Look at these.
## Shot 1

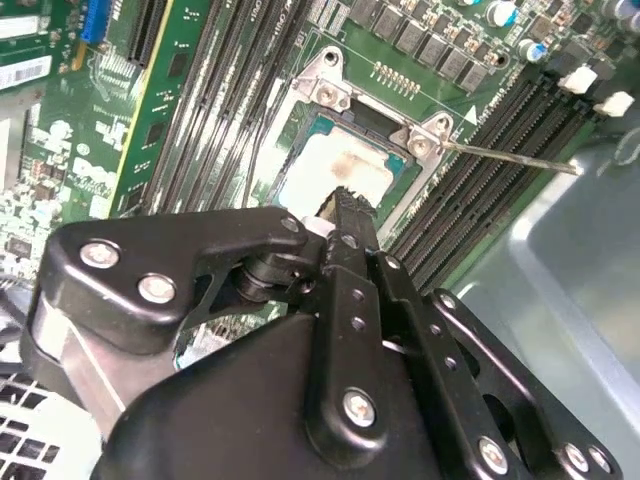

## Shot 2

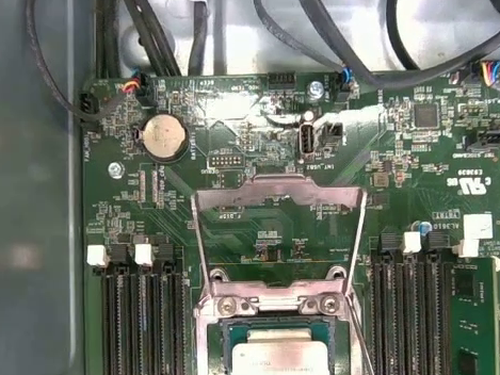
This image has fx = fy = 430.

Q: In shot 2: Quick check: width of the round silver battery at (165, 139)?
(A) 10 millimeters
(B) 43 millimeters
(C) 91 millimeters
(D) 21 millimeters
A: D
